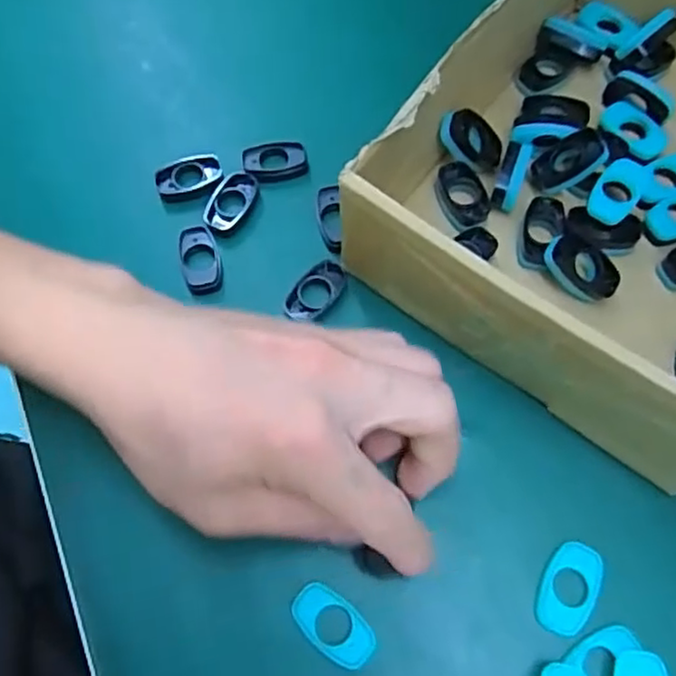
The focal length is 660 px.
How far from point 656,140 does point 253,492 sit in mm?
248

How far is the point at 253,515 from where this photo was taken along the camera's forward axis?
212 mm

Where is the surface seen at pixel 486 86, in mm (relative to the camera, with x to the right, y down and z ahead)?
(71, -120, 316)

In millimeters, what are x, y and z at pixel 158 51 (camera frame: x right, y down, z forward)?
(-179, -286, 659)

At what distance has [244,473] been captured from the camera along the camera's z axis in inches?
7.88

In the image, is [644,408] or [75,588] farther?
[75,588]

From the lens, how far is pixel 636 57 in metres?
0.318

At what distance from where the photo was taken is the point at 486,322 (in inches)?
9.67

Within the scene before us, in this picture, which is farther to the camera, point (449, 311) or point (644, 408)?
point (449, 311)

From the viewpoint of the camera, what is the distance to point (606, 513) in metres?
0.256

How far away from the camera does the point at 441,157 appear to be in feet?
1.027

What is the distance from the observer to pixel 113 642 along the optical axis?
24.6 cm

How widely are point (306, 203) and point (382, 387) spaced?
0.427 ft

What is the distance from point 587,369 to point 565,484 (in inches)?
2.46

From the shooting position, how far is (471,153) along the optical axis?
0.996 ft

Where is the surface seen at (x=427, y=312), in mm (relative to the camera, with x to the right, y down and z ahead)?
(37, -11, 272)

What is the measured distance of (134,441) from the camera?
0.681 feet

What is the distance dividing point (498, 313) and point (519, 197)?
9.4cm

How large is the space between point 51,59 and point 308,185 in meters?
0.527

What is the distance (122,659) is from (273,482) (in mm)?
104

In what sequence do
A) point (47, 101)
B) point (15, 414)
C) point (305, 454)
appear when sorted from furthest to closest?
1. point (47, 101)
2. point (15, 414)
3. point (305, 454)

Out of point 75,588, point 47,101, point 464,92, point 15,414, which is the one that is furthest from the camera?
point 47,101

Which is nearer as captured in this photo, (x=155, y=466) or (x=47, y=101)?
(x=155, y=466)
